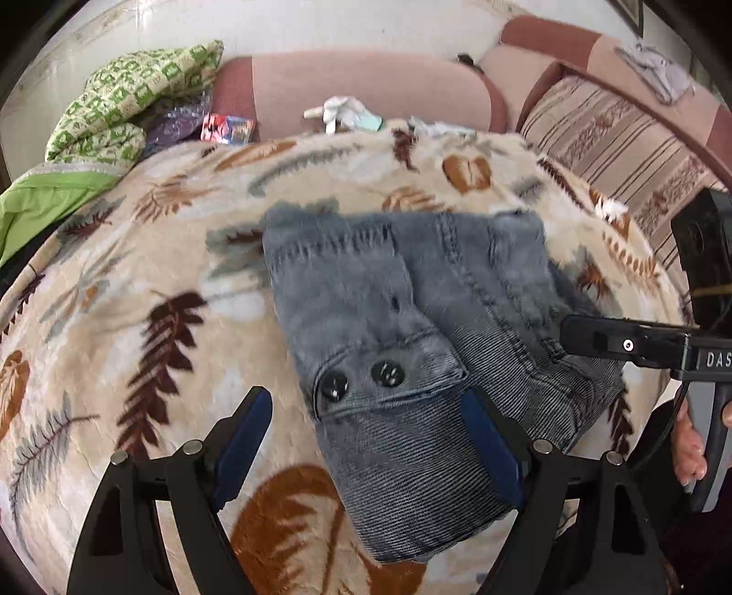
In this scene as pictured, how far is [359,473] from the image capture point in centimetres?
10.4

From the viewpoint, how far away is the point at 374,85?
47.9cm

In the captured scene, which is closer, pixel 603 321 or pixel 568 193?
pixel 603 321

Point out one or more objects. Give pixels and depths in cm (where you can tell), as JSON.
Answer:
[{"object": "leaf-print blanket", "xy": [137, 284], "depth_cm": 20.6}, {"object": "small colourful box", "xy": [227, 128], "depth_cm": 43.1}, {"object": "striped cushion", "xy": [618, 137]}, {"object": "green patterned quilt", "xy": [133, 105]}, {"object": "grey-blue denim pants", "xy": [412, 321], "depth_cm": 15.1}]

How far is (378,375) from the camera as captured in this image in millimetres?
125

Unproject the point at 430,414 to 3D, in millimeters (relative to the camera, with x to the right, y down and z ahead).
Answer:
(29, 44, 116)

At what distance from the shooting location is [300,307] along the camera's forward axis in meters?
0.157

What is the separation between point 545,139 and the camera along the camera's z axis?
0.540m

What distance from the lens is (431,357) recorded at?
0.133 m

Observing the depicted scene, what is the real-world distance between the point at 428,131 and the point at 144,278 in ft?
1.970

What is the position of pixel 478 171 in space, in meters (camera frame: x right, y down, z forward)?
(0.195, -0.244, 0.407)

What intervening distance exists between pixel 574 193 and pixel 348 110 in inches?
19.89

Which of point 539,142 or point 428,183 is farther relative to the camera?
point 539,142

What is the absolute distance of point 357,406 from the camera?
0.118 meters

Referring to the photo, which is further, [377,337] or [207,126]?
[207,126]

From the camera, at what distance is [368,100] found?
49.4cm

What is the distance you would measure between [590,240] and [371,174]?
34.7cm

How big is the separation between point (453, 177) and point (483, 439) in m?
0.400
